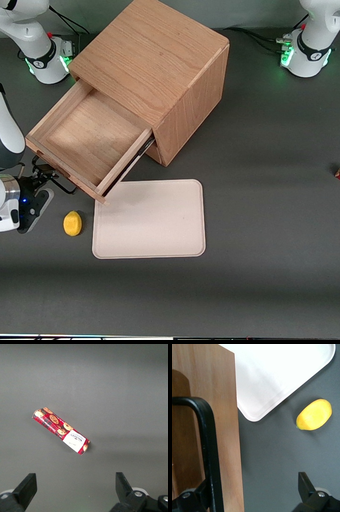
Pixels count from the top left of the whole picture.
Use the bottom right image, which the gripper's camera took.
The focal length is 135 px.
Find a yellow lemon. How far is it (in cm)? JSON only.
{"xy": [314, 414], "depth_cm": 28.9}
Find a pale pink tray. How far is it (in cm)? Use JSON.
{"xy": [281, 375], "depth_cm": 32.9}
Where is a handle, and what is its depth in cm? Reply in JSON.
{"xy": [208, 449], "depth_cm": 10.6}
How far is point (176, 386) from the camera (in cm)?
11.4
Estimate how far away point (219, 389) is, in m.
0.166
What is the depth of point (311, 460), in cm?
35.1
